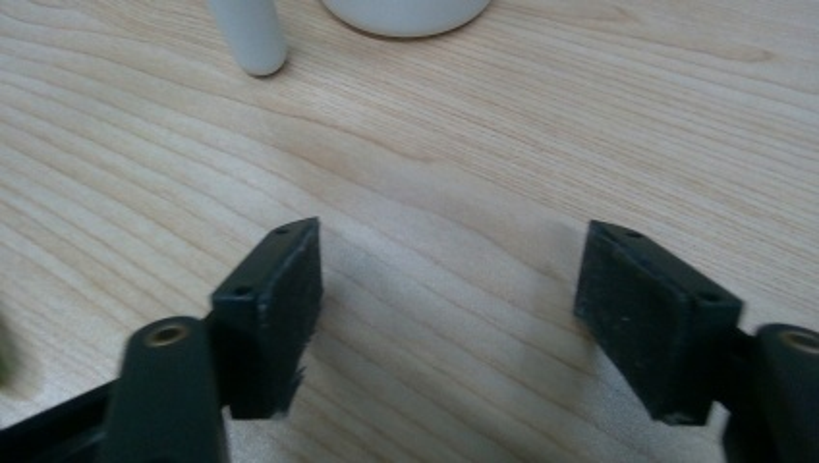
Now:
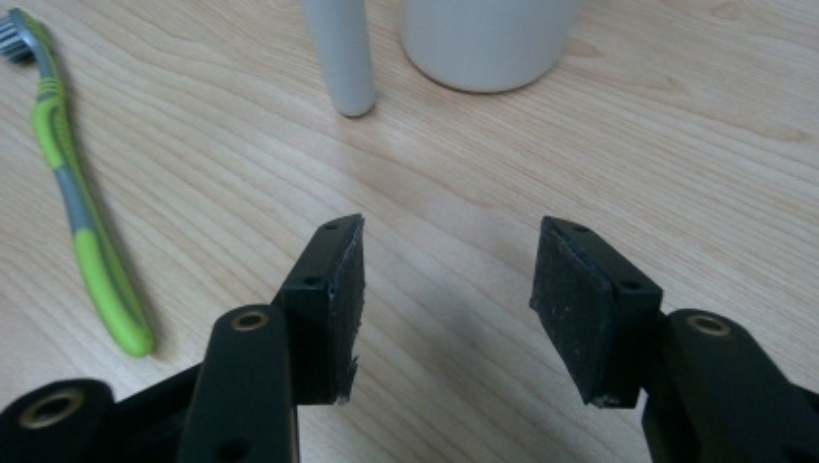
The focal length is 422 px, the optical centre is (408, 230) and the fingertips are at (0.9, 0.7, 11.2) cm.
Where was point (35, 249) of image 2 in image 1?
out of view
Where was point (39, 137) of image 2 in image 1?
out of view
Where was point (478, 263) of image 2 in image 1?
[424, 226]
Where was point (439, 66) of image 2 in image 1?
[361, 12]
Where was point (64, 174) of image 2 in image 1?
out of view
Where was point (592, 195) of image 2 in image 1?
[548, 137]
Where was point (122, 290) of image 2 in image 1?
out of view
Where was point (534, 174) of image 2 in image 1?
[480, 120]
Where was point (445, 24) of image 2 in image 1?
out of view
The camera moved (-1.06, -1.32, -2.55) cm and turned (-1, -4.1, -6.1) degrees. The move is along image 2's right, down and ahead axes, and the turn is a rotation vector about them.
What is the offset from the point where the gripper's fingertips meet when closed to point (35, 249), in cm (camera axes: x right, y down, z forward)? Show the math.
Match in image 1: out of view, so can't triangulate
Depth by eye ≈ 14.6 cm
Right of the camera ≈ -13.1 cm
Down from the camera ≈ 0.7 cm
Offset = (right, down, depth) - fingertips = (-13.1, 0.7, 14.6) - (0.9, 0.7, 11.2) = (-14.0, 0.0, 3.4) cm
Between the fingers? no
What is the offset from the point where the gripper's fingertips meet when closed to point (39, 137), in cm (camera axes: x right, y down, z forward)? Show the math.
Match in image 1: out of view, so can't triangulate
Depth by eye ≈ 15.3 cm
Right of the camera ≈ -13.6 cm
Down from the camera ≈ -3.4 cm
Offset = (right, down, depth) - fingertips = (-13.6, -3.4, 15.3) - (0.9, 0.7, 11.2) = (-14.5, -4.1, 4.1) cm
Between the fingers? no
